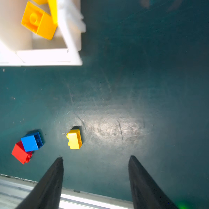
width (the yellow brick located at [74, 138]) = 25 millimetres
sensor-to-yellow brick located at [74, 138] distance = 226 millimetres
